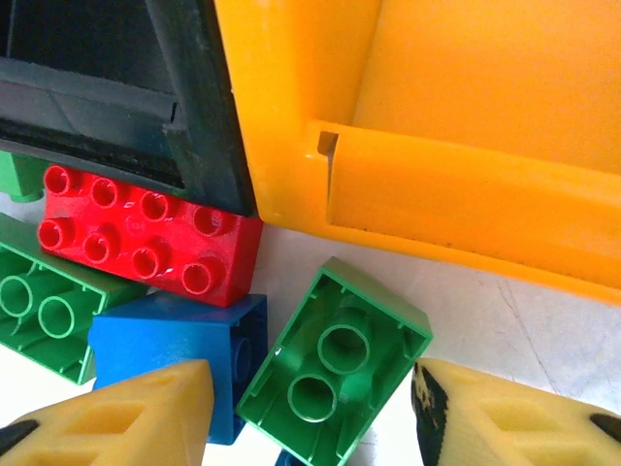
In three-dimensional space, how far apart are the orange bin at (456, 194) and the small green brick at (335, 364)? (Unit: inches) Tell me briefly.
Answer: I get 2.2 in.
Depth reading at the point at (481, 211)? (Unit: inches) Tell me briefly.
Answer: It's roughly 2.5 in from the lens.
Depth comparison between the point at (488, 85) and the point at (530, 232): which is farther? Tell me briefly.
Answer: Farther: the point at (488, 85)
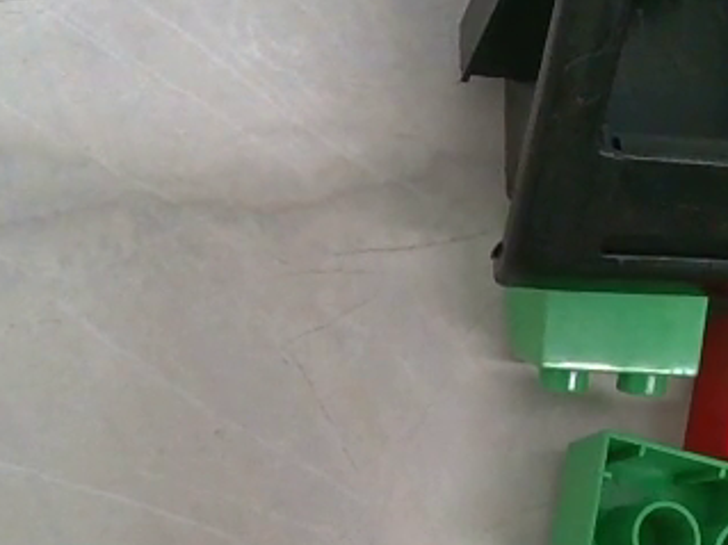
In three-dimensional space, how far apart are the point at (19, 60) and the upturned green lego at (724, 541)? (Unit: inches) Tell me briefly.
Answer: I get 6.3 in.
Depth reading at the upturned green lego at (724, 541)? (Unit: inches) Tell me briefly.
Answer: It's roughly 6.1 in from the lens.
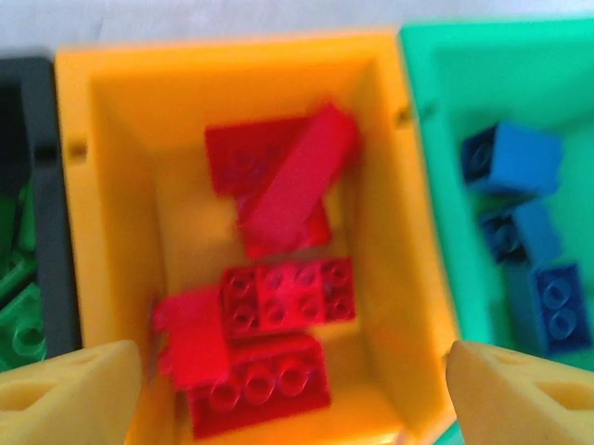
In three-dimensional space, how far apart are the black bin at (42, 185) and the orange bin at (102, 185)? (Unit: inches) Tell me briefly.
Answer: I get 0.7 in.
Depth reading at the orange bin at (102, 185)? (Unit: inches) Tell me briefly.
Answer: It's roughly 4.6 in from the lens.
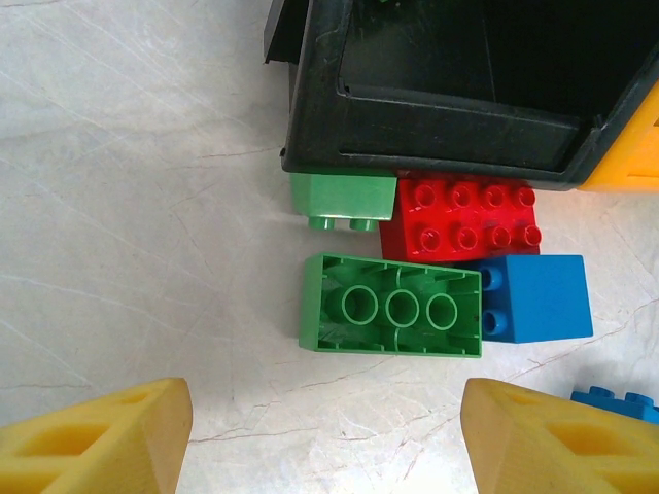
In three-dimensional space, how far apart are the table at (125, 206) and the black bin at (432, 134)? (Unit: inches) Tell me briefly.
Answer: I get 4.1 in.
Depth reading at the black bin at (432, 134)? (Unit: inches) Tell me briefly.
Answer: It's roughly 5.0 in from the lens.
